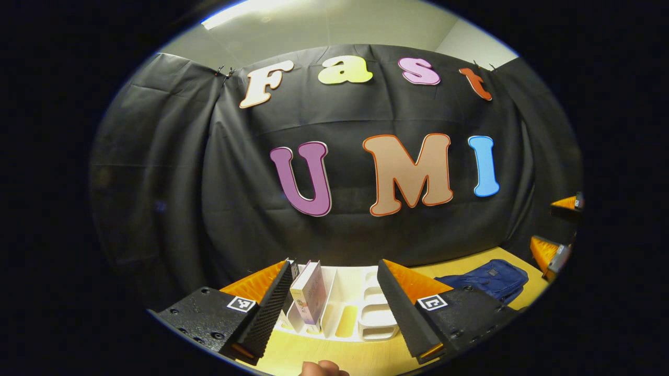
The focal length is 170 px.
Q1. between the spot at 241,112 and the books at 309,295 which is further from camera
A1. The spot at 241,112.

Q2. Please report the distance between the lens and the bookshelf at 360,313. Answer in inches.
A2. About 11.4 inches.

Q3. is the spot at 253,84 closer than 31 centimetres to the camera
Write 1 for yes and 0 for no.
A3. 0

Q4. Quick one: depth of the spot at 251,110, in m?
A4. About 0.689 metres.

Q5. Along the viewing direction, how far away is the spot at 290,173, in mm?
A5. About 655 millimetres.

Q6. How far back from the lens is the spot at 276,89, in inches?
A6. About 26.6 inches.

